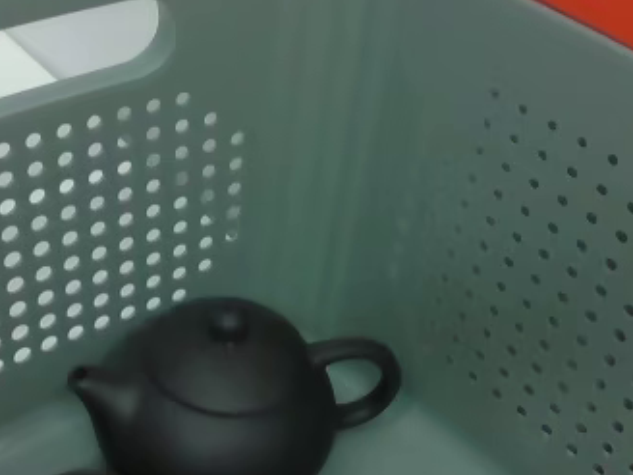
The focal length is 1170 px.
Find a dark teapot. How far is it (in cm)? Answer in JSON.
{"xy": [213, 410], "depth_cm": 35.9}
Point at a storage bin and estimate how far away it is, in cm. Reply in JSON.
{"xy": [433, 116], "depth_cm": 36.4}
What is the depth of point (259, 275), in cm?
43.1
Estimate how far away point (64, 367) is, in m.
0.40
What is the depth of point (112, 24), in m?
0.54
